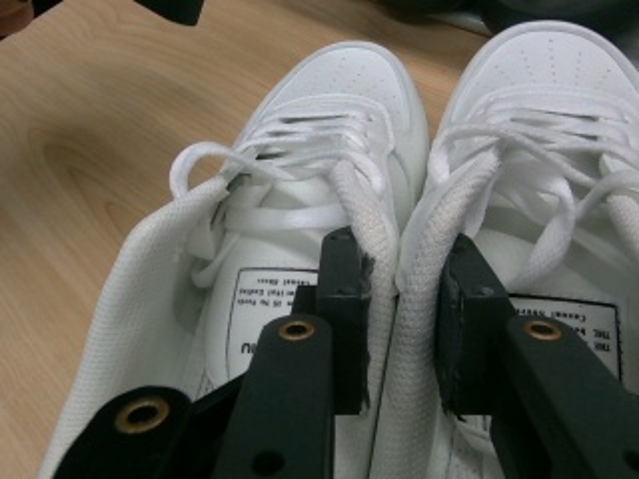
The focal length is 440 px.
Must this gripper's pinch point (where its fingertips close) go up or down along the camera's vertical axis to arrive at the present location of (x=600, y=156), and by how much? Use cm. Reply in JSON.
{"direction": "up", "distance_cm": 3.0}

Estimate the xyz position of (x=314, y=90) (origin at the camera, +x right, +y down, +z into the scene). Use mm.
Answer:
(-2, -67, 197)

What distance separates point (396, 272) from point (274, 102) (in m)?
0.123

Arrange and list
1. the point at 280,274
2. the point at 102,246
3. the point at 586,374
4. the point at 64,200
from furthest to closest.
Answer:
the point at 64,200
the point at 102,246
the point at 280,274
the point at 586,374

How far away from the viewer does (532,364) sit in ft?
0.200

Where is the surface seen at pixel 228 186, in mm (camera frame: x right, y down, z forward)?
(-32, -19, 157)

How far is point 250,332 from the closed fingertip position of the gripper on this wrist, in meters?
0.052

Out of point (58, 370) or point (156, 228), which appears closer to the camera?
point (156, 228)

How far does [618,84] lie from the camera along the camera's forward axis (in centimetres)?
16.2

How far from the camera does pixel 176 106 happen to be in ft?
1.042

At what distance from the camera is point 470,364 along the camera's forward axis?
0.252 ft

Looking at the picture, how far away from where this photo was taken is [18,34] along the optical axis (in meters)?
0.424

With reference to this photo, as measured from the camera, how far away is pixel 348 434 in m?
0.092

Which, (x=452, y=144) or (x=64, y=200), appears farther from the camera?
(x=64, y=200)

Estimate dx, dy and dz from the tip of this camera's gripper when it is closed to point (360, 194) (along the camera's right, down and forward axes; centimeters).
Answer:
(-0.7, -1.9, 1.0)

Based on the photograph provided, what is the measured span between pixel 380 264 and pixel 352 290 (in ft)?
0.071

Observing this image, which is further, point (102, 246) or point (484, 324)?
point (102, 246)

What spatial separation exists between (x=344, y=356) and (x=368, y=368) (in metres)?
0.015

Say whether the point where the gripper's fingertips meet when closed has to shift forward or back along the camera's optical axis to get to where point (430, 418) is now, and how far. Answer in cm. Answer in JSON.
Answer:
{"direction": "back", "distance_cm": 1.9}

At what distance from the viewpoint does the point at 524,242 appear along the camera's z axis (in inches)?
5.11

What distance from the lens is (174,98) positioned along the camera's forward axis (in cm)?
32.2

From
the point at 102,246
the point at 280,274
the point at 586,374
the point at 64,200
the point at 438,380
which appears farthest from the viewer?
the point at 64,200

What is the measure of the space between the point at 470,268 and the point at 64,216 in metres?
0.277

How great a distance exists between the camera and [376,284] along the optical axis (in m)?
0.097

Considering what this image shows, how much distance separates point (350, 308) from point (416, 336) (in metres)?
0.021

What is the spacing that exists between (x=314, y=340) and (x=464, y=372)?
0.097ft

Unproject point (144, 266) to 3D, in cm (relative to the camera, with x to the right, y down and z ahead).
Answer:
(-4.0, 0.6, 10.5)
